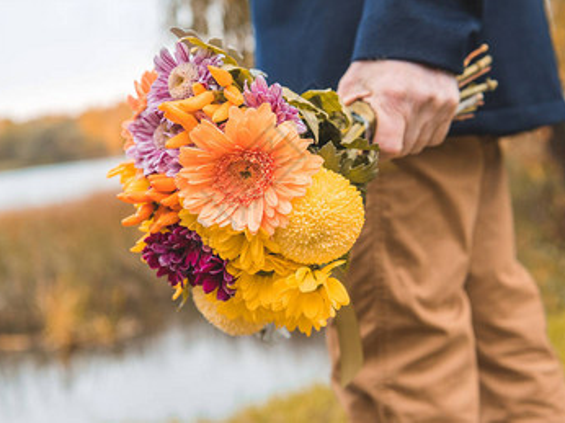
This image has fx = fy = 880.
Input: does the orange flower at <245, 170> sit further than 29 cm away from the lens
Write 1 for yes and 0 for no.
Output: 1
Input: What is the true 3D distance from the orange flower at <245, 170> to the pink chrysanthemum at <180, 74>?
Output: Roughly 9.1 cm.
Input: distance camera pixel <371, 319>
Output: That's 83.1 cm.
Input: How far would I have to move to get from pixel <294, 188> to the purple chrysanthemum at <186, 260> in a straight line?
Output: Estimated: 10.0 cm.
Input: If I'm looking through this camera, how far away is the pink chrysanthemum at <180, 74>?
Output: Roughly 65.6 cm.
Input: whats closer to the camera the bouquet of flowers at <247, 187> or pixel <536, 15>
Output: The bouquet of flowers at <247, 187> is nearer.
